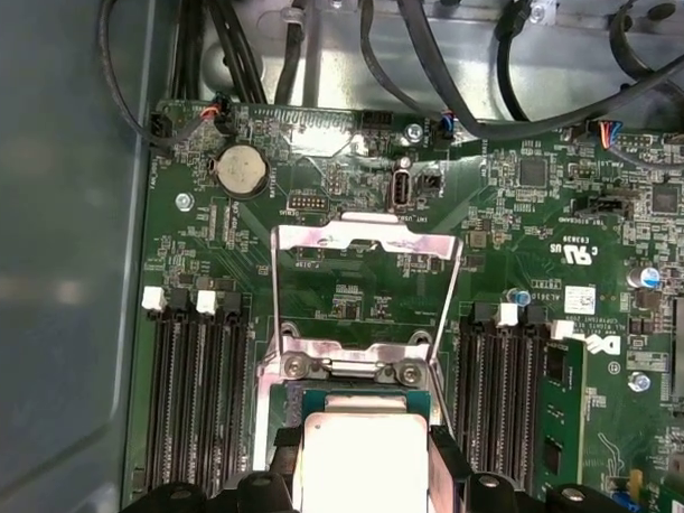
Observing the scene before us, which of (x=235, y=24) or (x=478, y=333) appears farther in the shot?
(x=235, y=24)

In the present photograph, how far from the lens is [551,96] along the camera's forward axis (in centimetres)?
20.5

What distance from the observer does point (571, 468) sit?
15.4 cm

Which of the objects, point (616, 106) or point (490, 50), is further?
point (490, 50)

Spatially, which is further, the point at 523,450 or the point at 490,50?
the point at 490,50

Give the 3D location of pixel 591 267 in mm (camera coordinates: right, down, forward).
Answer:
(106, 4, 187)

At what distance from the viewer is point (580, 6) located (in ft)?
0.671

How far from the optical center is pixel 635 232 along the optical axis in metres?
0.189

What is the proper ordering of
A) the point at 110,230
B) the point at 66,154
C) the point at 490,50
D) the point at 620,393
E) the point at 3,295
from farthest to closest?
the point at 490,50
the point at 620,393
the point at 110,230
the point at 66,154
the point at 3,295

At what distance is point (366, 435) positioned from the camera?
14.7 centimetres

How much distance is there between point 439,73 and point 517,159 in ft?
0.219

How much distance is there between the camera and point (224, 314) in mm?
174

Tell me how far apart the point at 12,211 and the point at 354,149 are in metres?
0.122

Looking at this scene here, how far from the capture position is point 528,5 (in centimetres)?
19.8

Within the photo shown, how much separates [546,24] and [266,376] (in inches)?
8.00

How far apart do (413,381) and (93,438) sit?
0.121 metres

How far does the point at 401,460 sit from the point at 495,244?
9.5cm

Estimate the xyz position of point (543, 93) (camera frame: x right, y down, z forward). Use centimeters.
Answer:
(9.3, -7.5, 20.5)

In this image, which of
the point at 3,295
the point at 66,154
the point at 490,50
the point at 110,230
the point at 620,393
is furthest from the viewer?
the point at 490,50

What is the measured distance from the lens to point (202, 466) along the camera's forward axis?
0.177 m

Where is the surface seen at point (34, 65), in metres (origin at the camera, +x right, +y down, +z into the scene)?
(-0.083, -0.052, 0.119)

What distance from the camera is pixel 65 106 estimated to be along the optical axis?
133 mm

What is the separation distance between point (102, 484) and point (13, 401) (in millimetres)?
69
